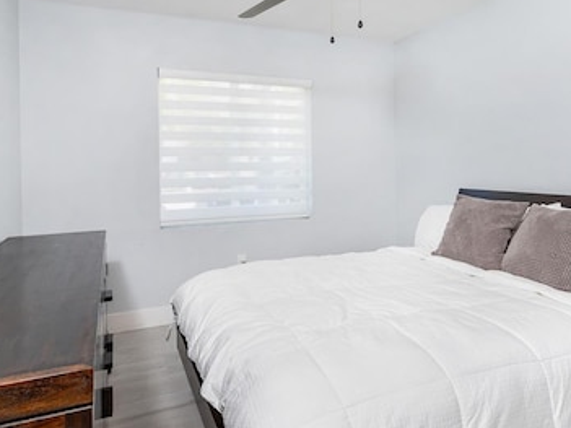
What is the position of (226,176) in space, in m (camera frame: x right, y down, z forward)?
(-0.51, -0.35, 3.67)

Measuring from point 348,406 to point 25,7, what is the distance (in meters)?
3.36

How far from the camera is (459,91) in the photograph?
3408 millimetres

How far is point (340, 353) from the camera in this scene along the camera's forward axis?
139 cm

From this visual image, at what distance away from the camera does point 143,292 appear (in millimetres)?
3483

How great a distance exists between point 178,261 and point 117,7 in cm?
207

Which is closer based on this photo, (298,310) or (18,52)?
(298,310)

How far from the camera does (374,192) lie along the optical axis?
4.24 metres

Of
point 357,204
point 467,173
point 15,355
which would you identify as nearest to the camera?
point 15,355

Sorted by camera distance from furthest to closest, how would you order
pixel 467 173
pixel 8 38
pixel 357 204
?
pixel 357 204
pixel 467 173
pixel 8 38

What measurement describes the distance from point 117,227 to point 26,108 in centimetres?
109

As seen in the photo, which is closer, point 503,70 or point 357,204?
point 503,70

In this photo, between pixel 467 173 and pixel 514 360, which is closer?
pixel 514 360

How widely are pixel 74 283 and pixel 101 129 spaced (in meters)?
1.98

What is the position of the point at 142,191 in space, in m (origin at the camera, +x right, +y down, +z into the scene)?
(-1.15, -0.20, 3.41)

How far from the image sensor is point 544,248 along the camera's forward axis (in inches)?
84.1

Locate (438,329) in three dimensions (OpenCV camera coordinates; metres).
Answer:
(0.54, 0.40, 1.54)

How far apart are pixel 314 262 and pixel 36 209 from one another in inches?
83.2

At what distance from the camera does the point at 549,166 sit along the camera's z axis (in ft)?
9.09

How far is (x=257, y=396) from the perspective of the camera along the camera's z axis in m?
1.31

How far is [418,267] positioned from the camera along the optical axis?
8.05 feet

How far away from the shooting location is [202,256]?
3636mm

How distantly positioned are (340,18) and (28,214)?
2.89 m
